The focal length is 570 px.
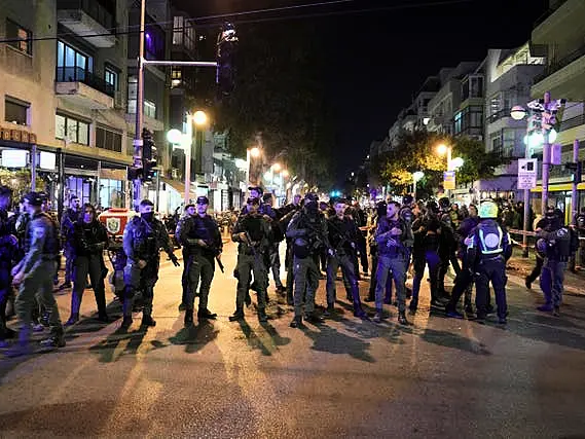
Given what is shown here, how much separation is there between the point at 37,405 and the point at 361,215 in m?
11.3

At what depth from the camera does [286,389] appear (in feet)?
18.1

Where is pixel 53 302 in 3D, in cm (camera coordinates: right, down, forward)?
(-289, 101, 700)

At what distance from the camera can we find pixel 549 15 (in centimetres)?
2897

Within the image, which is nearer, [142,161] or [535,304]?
[535,304]

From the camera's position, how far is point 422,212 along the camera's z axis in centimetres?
1143

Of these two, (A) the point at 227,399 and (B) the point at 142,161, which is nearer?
(A) the point at 227,399

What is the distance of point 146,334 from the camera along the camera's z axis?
7667 millimetres

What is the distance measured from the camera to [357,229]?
1060 cm

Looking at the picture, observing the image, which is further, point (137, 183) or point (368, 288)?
point (137, 183)

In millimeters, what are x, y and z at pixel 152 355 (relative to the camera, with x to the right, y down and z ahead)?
(-1620, 1574, 6676)

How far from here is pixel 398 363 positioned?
6.44m

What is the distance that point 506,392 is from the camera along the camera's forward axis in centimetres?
550

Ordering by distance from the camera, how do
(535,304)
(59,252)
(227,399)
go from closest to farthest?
(227,399), (59,252), (535,304)

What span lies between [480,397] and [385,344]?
202 centimetres

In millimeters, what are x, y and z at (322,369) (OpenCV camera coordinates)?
(322, 1619, 6170)

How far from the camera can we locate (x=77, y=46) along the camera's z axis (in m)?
26.7

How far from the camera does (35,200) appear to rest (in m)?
7.02

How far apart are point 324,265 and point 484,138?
37336mm

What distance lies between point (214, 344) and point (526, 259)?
1344 centimetres

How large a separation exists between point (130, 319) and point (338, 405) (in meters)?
4.07

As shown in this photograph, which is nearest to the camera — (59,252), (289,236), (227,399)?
(227,399)

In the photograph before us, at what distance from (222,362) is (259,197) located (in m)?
4.38
